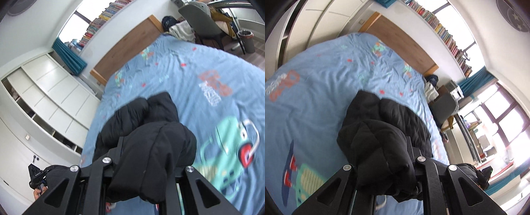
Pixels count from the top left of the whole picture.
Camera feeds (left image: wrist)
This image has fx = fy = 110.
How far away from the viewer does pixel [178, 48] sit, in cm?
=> 87.4
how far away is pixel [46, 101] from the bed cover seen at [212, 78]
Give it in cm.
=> 177.1
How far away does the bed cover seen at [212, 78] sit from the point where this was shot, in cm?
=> 35.2
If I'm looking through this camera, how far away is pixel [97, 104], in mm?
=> 1984
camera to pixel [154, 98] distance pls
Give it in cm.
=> 45.0
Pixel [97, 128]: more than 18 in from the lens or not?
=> yes
